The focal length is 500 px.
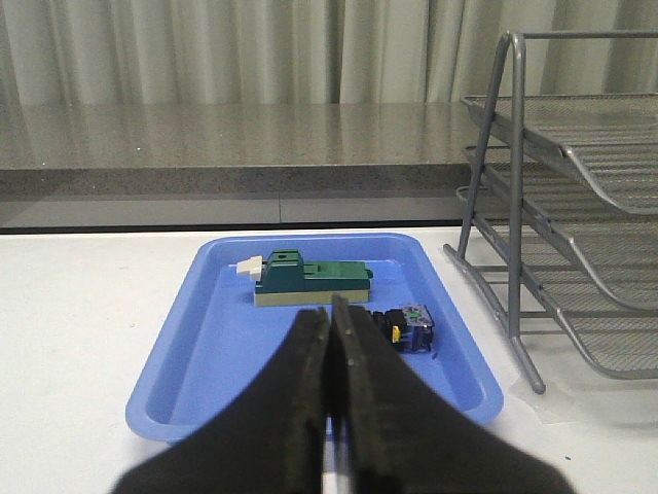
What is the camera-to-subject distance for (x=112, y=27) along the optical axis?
1275 mm

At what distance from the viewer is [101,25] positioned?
126.0cm

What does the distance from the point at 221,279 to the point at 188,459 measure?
1.761ft

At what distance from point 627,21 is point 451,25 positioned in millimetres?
436

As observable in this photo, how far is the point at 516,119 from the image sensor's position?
423mm

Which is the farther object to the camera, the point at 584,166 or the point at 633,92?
the point at 633,92

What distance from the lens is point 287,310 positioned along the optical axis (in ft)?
1.71

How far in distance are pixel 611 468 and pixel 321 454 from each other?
13.40 inches

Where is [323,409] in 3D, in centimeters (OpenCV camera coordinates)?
(-0.1, 3.2, 8.9)

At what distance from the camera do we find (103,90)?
130.2 cm

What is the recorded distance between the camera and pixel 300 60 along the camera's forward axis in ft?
4.18

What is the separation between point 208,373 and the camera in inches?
16.86

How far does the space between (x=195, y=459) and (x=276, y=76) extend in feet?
4.18

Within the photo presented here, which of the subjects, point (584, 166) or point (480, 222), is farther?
point (480, 222)

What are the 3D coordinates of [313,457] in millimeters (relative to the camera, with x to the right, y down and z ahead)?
(-2, 34, 74)

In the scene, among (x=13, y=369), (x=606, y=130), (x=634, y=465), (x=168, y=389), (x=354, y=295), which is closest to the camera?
(x=634, y=465)

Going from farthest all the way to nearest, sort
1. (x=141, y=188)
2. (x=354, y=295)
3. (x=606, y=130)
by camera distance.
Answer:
(x=141, y=188) > (x=606, y=130) > (x=354, y=295)

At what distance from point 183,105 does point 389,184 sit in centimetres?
75.0

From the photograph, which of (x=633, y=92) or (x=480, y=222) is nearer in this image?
(x=480, y=222)

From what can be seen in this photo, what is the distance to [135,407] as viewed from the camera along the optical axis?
1.154 feet

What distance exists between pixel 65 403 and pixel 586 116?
0.64m

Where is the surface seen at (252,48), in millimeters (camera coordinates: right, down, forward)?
(-192, -435, 1257)

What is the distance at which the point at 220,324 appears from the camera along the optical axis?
0.50 metres
